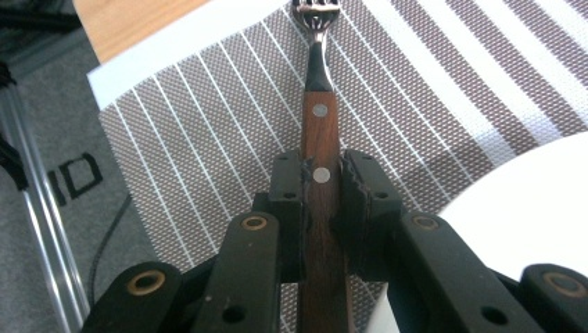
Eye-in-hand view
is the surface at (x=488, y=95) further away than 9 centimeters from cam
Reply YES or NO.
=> YES
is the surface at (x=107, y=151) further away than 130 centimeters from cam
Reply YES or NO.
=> NO
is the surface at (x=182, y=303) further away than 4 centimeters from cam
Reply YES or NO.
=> YES
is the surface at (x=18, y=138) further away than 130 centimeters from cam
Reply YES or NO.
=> NO
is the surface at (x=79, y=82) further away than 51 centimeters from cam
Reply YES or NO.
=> YES
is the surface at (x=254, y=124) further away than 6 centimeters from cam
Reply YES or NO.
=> YES
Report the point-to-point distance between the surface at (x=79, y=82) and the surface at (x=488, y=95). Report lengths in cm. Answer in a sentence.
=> I get 110.7 centimeters.
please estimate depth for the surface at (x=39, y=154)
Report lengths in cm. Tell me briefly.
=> About 89.0 centimeters.
